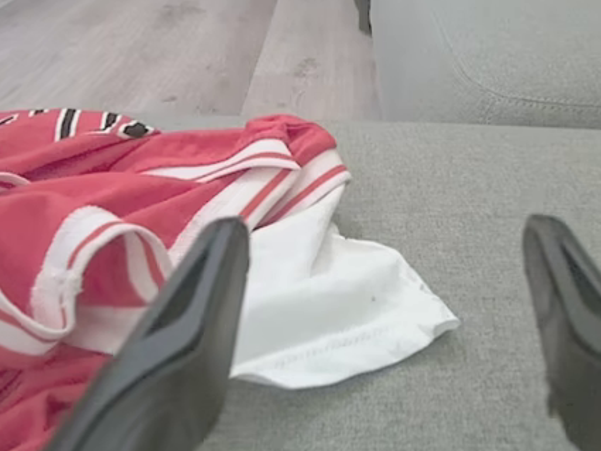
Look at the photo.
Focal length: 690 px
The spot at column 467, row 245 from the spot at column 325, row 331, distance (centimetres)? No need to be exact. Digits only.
9
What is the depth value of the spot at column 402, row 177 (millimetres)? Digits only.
356
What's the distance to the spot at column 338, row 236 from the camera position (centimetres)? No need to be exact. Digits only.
28
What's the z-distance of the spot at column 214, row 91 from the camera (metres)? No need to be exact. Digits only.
1.48
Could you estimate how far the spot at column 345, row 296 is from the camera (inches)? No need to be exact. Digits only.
10
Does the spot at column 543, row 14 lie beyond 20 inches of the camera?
Yes.
